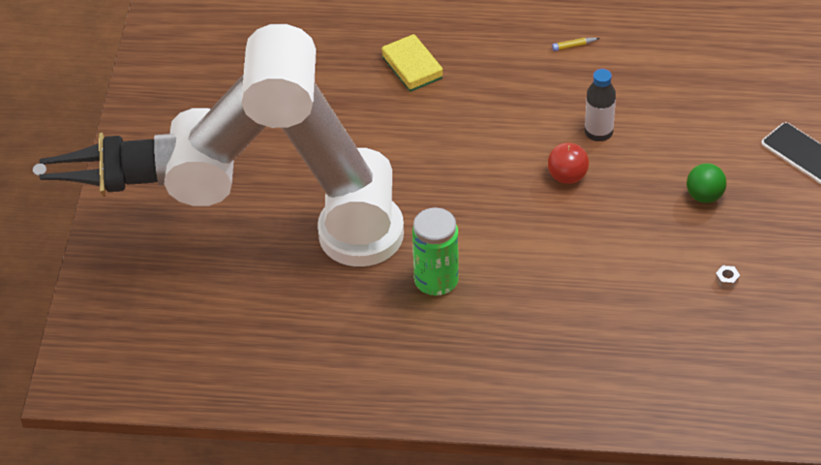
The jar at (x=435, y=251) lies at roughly 10.4ft from the camera.
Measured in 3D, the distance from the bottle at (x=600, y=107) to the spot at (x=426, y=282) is 1.5ft.
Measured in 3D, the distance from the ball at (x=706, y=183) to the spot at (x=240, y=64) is 2.9ft.
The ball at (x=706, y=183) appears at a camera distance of 10.9ft.
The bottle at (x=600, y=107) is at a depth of 11.2ft.
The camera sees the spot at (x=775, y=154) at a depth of 11.3ft.
